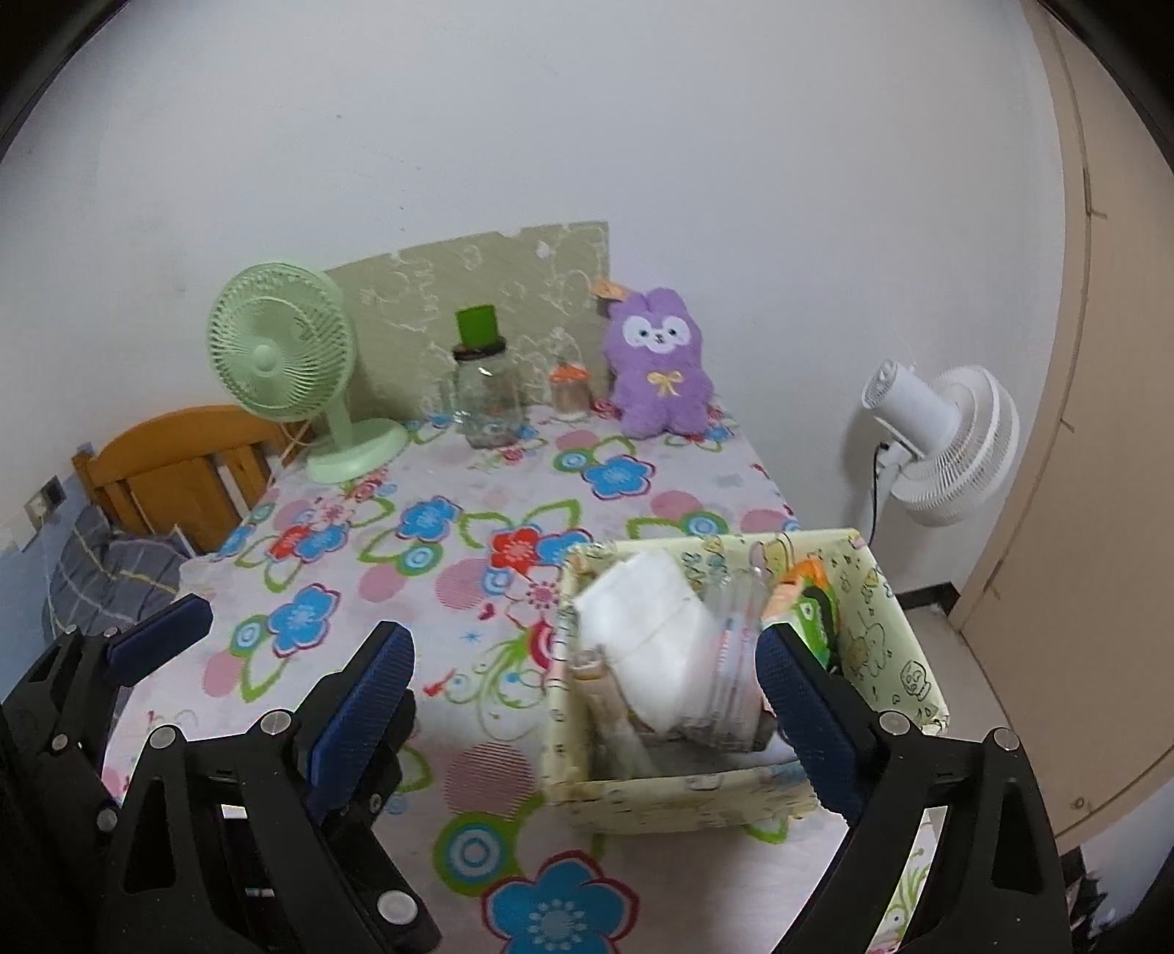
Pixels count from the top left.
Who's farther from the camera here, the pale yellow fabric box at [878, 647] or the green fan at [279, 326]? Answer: the green fan
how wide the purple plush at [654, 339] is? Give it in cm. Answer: 11.8 centimetres
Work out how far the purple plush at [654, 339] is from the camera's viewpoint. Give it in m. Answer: 0.566 metres
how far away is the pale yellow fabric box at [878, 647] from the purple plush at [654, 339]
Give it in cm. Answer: 47.0 centimetres
